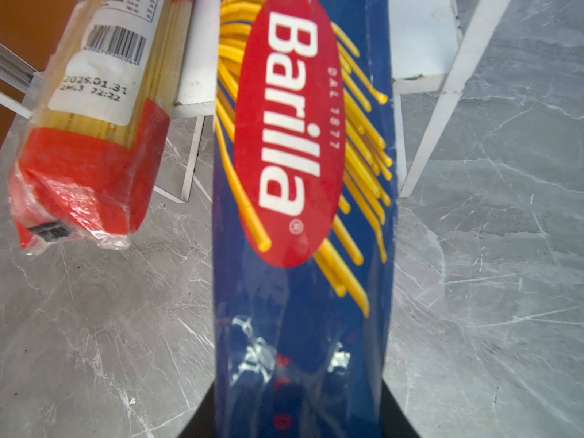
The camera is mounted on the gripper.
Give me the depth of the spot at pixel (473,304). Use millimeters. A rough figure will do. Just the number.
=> 229
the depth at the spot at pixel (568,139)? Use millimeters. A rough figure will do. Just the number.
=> 245
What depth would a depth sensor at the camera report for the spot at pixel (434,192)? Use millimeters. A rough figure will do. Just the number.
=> 265
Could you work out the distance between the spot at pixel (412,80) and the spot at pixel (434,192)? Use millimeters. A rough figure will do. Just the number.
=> 170
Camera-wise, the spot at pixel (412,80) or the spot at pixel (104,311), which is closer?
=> spot at pixel (412,80)
